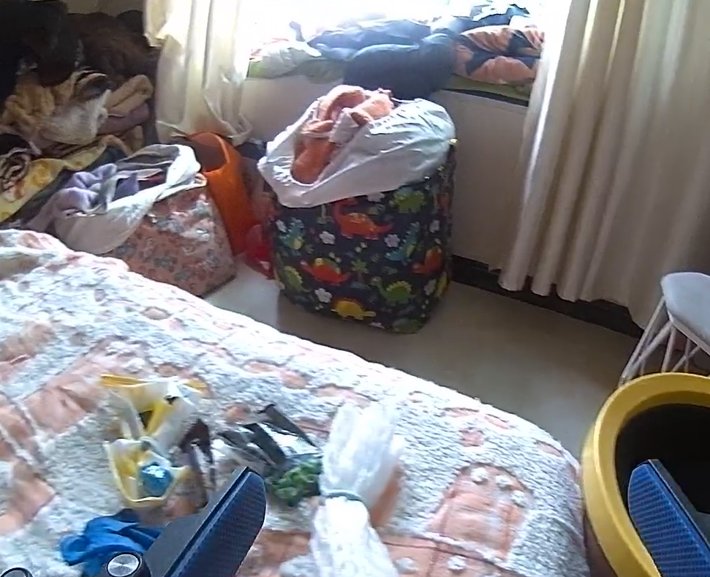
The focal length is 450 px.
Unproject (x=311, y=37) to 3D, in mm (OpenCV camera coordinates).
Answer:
(-222, -1029, 1647)

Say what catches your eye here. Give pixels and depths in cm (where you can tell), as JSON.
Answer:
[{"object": "blue glove", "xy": [99, 539], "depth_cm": 16.1}, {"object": "orange-and-white bedspread", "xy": [4, 338]}, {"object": "yellow-rimmed bin", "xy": [602, 469], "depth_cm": 22.8}, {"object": "yellow-white wrapper", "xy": [142, 433], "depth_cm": 24.0}, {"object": "white foam net", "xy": [355, 521]}, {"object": "dinosaur-print hamper", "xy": [369, 250], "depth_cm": 112.7}]

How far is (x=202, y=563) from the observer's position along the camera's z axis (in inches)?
2.92

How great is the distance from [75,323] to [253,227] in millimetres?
1316

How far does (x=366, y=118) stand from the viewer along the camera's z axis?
3.404 feet

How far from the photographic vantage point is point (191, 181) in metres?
1.36

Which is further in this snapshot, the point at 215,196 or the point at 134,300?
the point at 215,196

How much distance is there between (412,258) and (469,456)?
35.82 inches

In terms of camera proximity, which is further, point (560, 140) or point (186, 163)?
point (186, 163)

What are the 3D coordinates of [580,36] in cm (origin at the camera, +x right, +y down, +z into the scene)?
(53.4, -68.2, 93.1)

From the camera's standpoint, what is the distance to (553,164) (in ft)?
3.58

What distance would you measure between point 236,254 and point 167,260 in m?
0.37

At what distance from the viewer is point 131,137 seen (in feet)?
5.03

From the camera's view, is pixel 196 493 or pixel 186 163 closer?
pixel 196 493

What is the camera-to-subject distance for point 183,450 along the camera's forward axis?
0.24m

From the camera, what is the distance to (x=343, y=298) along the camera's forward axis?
4.040 ft

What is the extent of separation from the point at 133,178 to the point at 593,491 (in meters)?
1.30

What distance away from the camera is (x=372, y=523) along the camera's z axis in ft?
0.74
